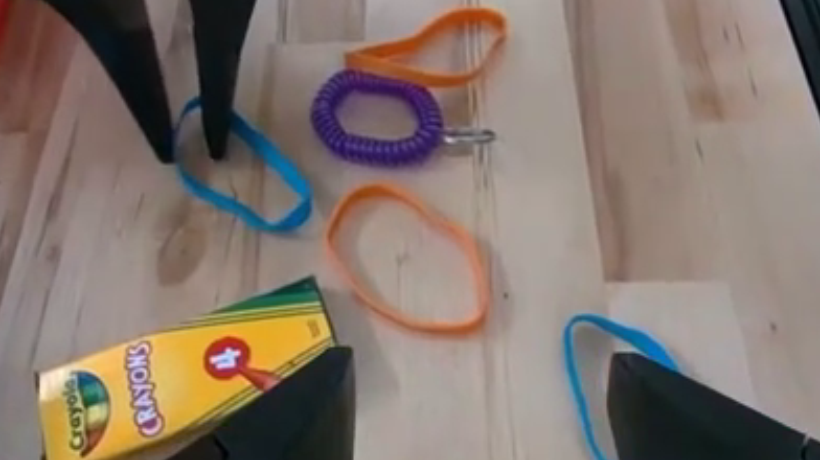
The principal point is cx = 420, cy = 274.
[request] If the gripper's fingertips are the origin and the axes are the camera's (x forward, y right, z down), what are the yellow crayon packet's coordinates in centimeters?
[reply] (10.8, -9.3, 1.7)
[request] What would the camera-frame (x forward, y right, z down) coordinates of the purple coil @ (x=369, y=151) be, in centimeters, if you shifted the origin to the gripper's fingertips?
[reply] (15.3, -2.9, -6.6)
